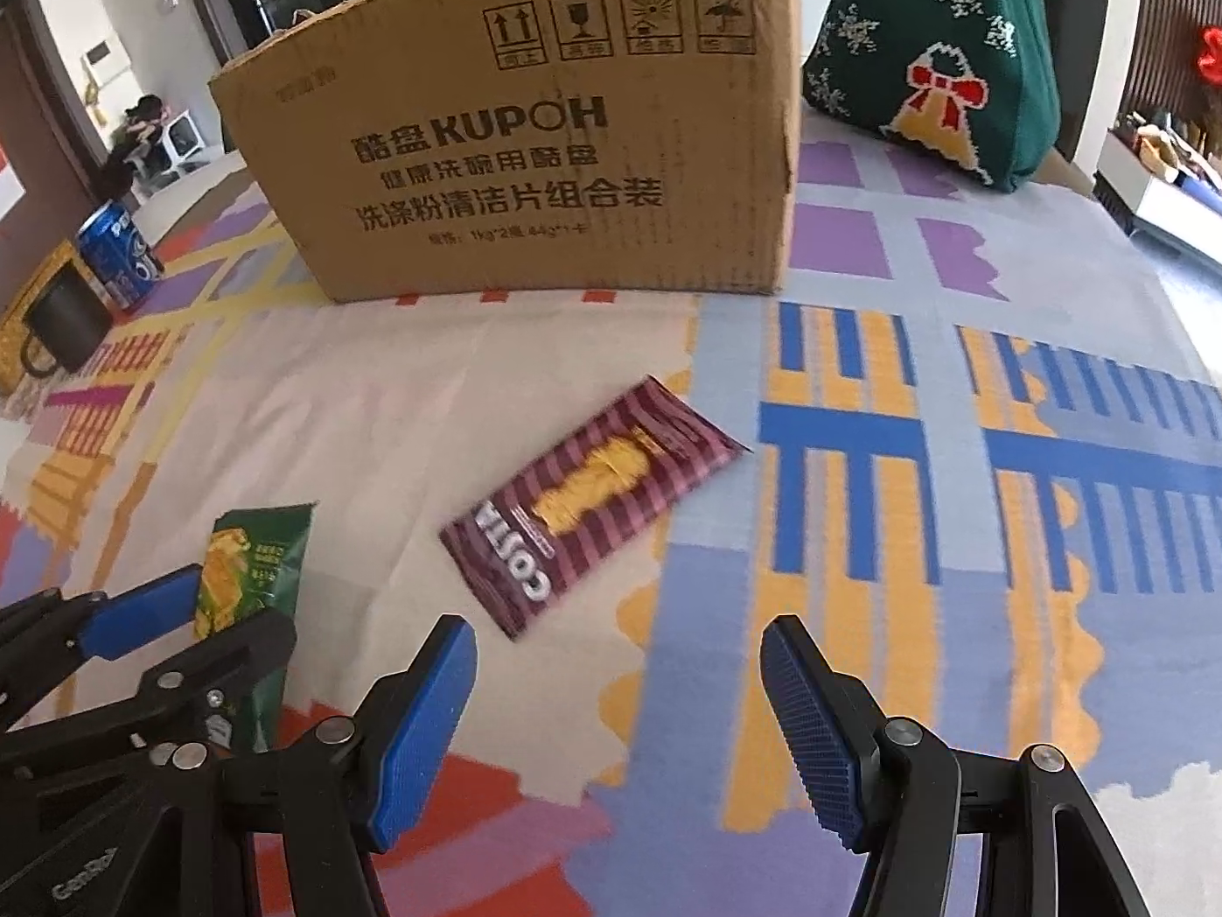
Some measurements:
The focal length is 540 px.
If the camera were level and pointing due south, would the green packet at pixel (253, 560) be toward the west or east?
East.

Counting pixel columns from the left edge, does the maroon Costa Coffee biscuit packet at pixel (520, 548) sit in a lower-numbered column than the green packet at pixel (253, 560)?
No.

